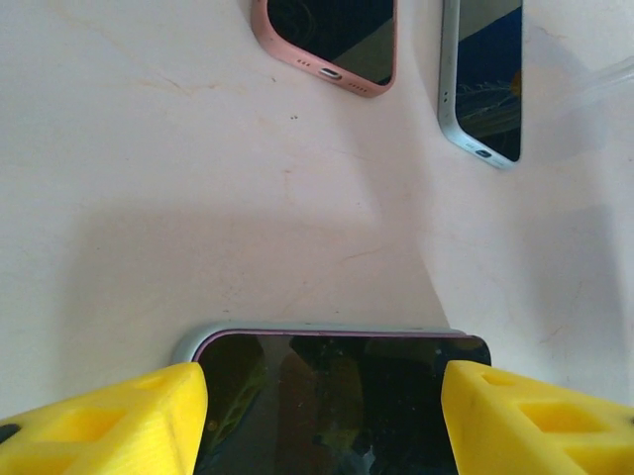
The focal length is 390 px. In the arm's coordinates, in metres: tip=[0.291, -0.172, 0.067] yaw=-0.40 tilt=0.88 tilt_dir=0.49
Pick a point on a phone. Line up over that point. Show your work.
Phone: at (342, 42)
Going straight down, the gripper lands at: (249, 365)
Error right in the picture: about 0.041 m
Error up in the picture: about 0.136 m
Picture right, in the arm's axes = (cos(yaw), sin(yaw)) = (cos(-0.40), sin(-0.40)) = (0.921, -0.389)
Picture up, in the arm's axes = (-sin(yaw), cos(yaw)) = (0.389, 0.921)
Move = error right * picture right + error up * picture up = 0.041 * (0.921, -0.389) + 0.136 * (0.389, 0.921) = (0.091, 0.109) m
Goal = tip + move = (0.291, -0.172) + (0.091, 0.109) = (0.382, -0.063) m
Length of the move = sqrt(0.091^2 + 0.109^2) = 0.142 m
Lined up already (within 0.02 m)? 0.142 >= 0.02, so no
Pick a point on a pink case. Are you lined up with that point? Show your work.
Pink case: at (271, 42)
Going straight down, the gripper lands at: (249, 365)
Error right in the picture: about 0.008 m
Error up in the picture: about 0.124 m
Picture right, in the arm's axes = (cos(yaw), sin(yaw)) = (cos(-0.40), sin(-0.40)) = (0.921, -0.389)
Picture up, in the arm's axes = (-sin(yaw), cos(yaw)) = (0.389, 0.921)
Move = error right * picture right + error up * picture up = 0.008 * (0.921, -0.389) + 0.124 * (0.389, 0.921) = (0.056, 0.111) m
Goal = tip + move = (0.291, -0.172) + (0.056, 0.111) = (0.347, -0.061) m
Length of the move = sqrt(0.056^2 + 0.111^2) = 0.124 m
Lined up (within 0.02 m)? 0.124 >= 0.02, so no
